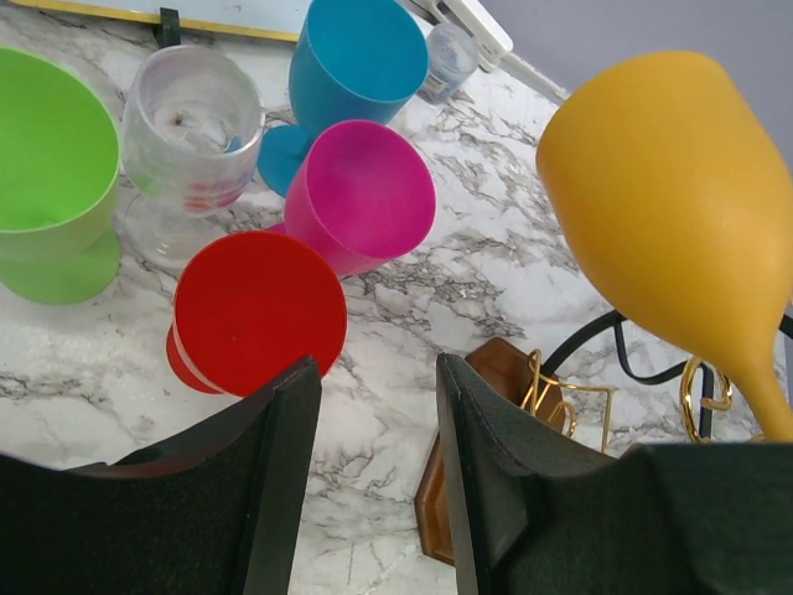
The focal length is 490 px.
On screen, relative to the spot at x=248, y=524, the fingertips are higher.
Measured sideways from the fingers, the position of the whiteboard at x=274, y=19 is 100 mm left.
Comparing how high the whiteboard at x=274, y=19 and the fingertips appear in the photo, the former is higher.
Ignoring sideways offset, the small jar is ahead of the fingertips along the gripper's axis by 429 mm.
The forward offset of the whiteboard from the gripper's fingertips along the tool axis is 379 mm.
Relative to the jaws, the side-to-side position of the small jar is 63 mm right.
